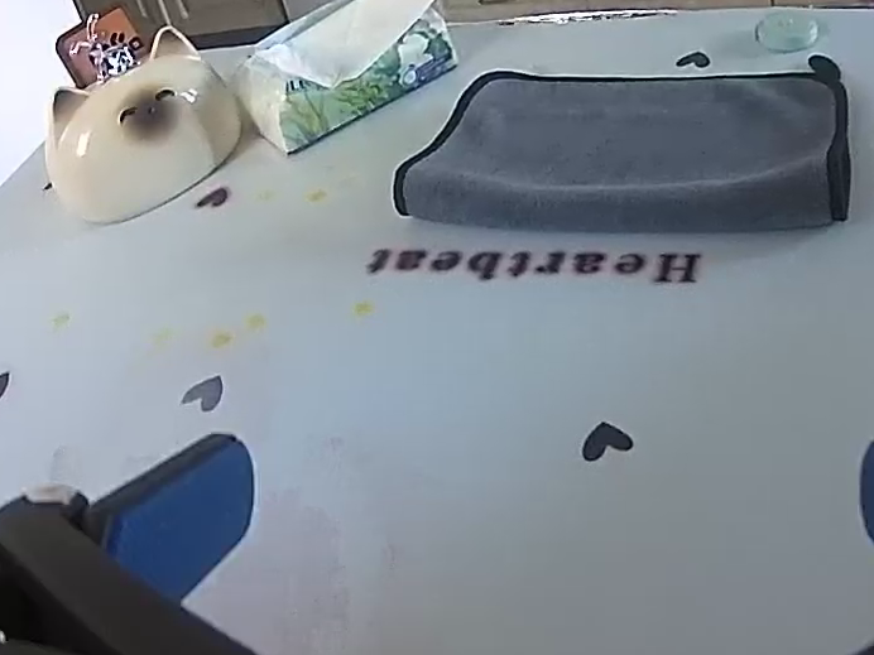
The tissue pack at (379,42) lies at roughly 77.1 cm from the camera.
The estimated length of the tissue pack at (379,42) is 18.5 cm.
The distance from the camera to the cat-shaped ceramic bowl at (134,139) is 70.8 cm.
